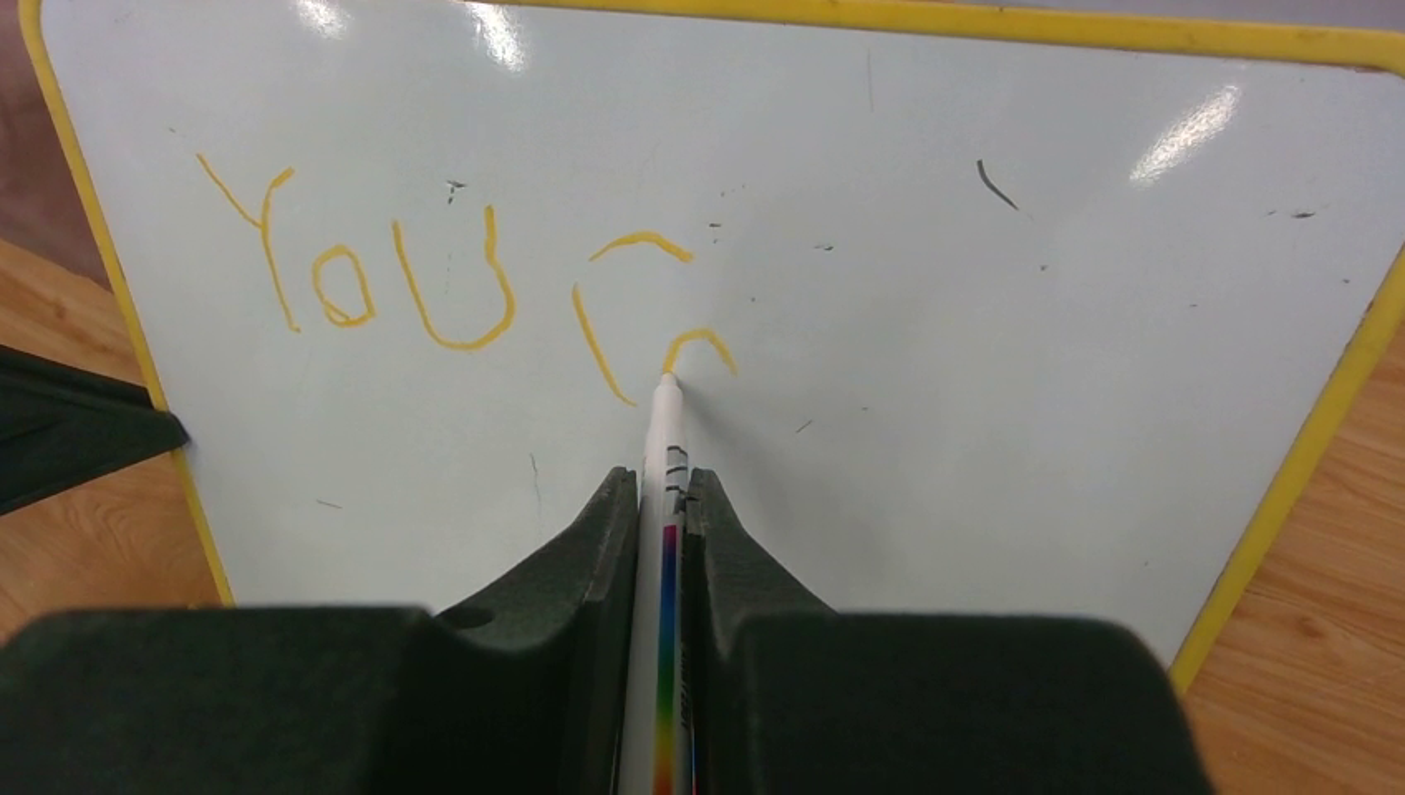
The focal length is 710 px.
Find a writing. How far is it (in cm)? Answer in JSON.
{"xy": [338, 252], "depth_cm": 20.7}
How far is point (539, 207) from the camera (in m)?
0.181
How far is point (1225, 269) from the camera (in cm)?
14.3
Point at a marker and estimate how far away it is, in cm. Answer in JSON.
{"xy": [656, 744], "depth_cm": 9.9}
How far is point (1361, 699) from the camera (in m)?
0.282
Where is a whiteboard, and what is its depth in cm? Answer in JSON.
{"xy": [1036, 247], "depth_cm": 15.1}
